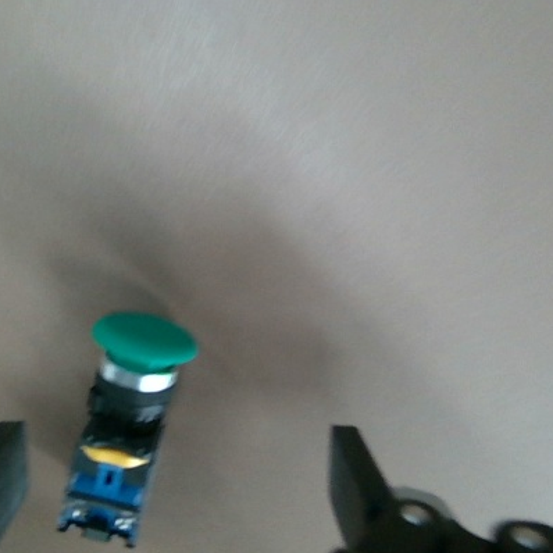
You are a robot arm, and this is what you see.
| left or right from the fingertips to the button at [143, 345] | Left. |
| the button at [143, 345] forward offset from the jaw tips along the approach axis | 1.4 inches. |
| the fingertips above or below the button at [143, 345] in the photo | Below. |
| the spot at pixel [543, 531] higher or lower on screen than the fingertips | Lower. |
